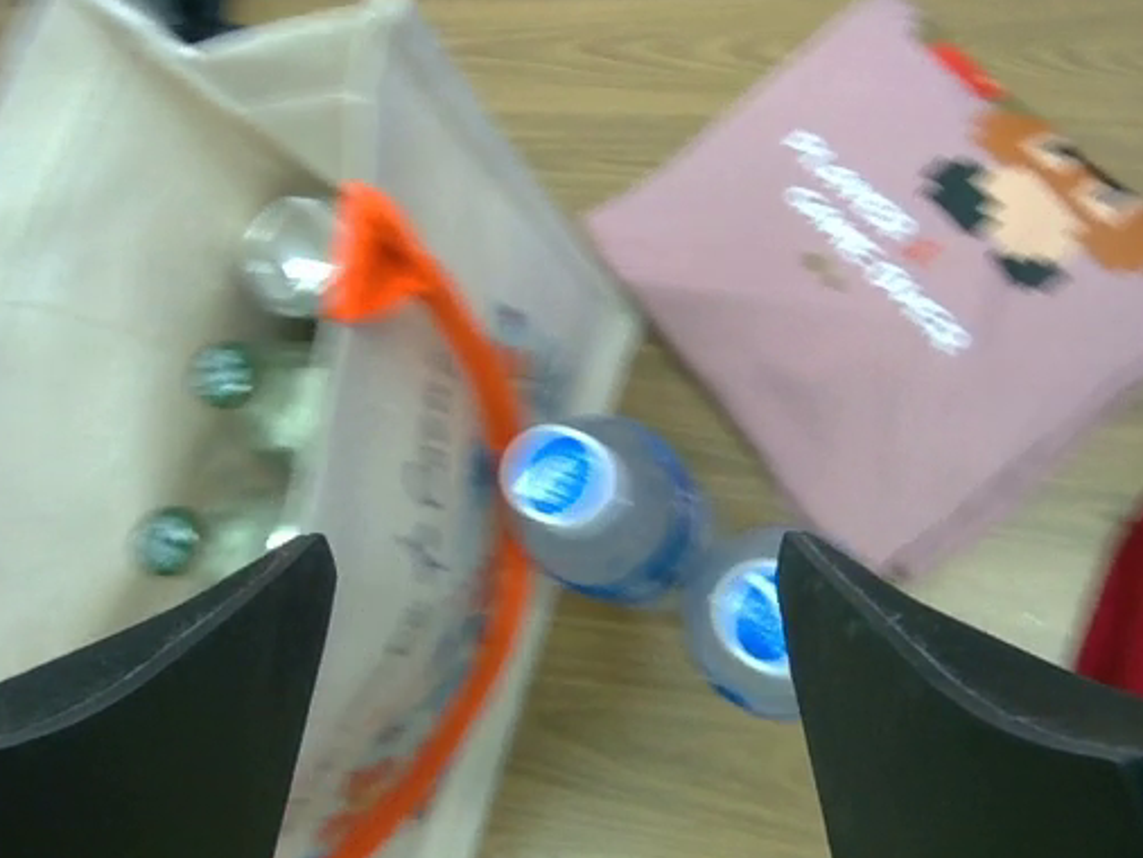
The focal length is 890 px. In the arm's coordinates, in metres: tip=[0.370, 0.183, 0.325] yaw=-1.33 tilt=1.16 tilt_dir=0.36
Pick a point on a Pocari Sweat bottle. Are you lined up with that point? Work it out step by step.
Pocari Sweat bottle: at (613, 515)
Spot straight below the gripper: (688, 616)
Error right in the image ≈ -0.018 m
Error up in the image ≈ 0.029 m
Image right, in the arm's axes = (cos(yaw), sin(yaw)) = (cos(-1.33), sin(-1.33)) = (0.238, -0.971)
Image up, in the arm's axes = (-sin(yaw), cos(yaw)) = (0.971, 0.238)
Move = error right × image right + error up × image up = -0.018 × (0.238, -0.971) + 0.029 × (0.971, 0.238) = (0.024, 0.024) m
Goal = tip + move = (0.370, 0.183) + (0.024, 0.024) = (0.394, 0.207) m
Length of the move = √(0.024² + 0.024²) = 0.034 m
Lined up (within 0.02 m)? 0.034 ≥ 0.02, so no
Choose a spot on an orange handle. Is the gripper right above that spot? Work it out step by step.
Orange handle: at (387, 267)
Spot straight below the gripper: (688, 616)
Error right in the image ≈ -0.063 m
Error up in the image ≈ 0.088 m
Image right, in the arm's axes = (cos(yaw), sin(yaw)) = (cos(-1.33), sin(-1.33)) = (0.238, -0.971)
Image up, in the arm's axes = (-sin(yaw), cos(yaw)) = (0.971, 0.238)
Move = error right × image right + error up × image up = -0.063 × (0.238, -0.971) + 0.088 × (0.971, 0.238) = (0.070, 0.082) m
Goal = tip + move = (0.370, 0.183) + (0.070, 0.082) = (0.440, 0.265) m
Length of the move = √(0.070² + 0.082²) = 0.108 m
Lined up (within 0.02 m)? 0.108 ≥ 0.02, so no
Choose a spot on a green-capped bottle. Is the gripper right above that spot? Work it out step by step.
Green-capped bottle: at (272, 384)
Spot straight below the gripper: (688, 616)
Error right in the image ≈ -0.165 m
Error up in the image ≈ 0.097 m
Image right, in the arm's axes = (cos(yaw), sin(yaw)) = (cos(-1.33), sin(-1.33)) = (0.238, -0.971)
Image up, in the arm's axes = (-sin(yaw), cos(yaw)) = (0.971, 0.238)
Move = error right × image right + error up × image up = -0.165 × (0.238, -0.971) + 0.097 × (0.971, 0.238) = (0.055, 0.183) m
Goal = tip + move = (0.370, 0.183) + (0.055, 0.183) = (0.425, 0.366) m
Length of the move = √(0.055² + 0.183²) = 0.191 m
Lined up (within 0.02 m)? 0.191 ≥ 0.02, so no
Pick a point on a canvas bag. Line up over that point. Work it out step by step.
Canvas bag: at (120, 150)
Spot straight below the gripper: (688, 616)
Error right in the image ≈ -0.190 m
Error up in the image ≈ 0.168 m
Image right, in the arm's axes = (cos(yaw), sin(yaw)) = (cos(-1.33), sin(-1.33)) = (0.238, -0.971)
Image up, in the arm's axes = (-sin(yaw), cos(yaw)) = (0.971, 0.238)
Move = error right × image right + error up × image up = -0.190 × (0.238, -0.971) + 0.168 × (0.971, 0.238) = (0.118, 0.224) m
Goal = tip + move = (0.370, 0.183) + (0.118, 0.224) = (0.488, 0.407) m
Length of the move = √(0.118² + 0.224²) = 0.253 m
Already lined up (within 0.02 m)? 0.253 ≥ 0.02, so no
